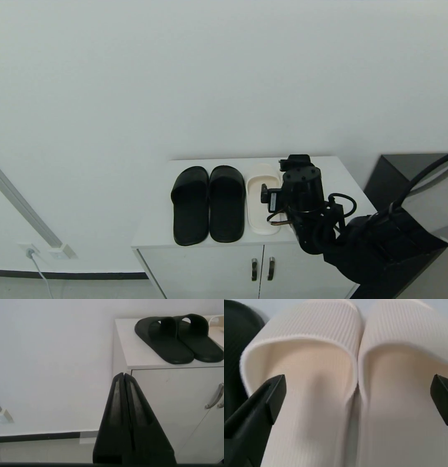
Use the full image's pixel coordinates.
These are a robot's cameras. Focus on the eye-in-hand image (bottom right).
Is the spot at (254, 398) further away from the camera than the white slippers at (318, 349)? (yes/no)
No
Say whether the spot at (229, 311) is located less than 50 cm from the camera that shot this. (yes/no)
Yes
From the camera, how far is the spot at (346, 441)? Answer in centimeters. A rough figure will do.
Roughly 17 cm from the viewpoint.
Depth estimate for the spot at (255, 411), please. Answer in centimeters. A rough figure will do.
The spot at (255, 411) sits about 9 cm away.
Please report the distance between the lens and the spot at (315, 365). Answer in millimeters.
The camera is 203 mm from the spot at (315, 365).
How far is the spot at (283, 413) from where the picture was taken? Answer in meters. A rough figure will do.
0.18 m.
